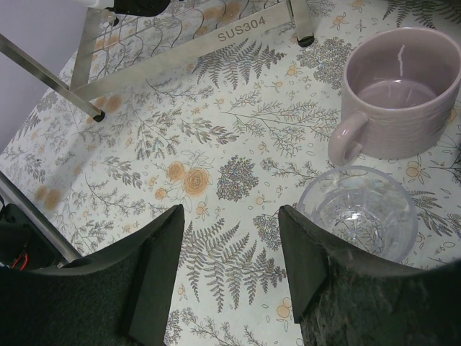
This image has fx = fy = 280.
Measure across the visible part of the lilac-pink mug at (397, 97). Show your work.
Actual size ≈ 12.1 cm
Edges: (384, 157), (413, 27)
Size in pixels = √((413 − 384)² + (157 − 27)²) = 133 px
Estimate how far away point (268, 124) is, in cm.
37.4
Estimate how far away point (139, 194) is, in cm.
41.7
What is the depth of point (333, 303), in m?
0.071
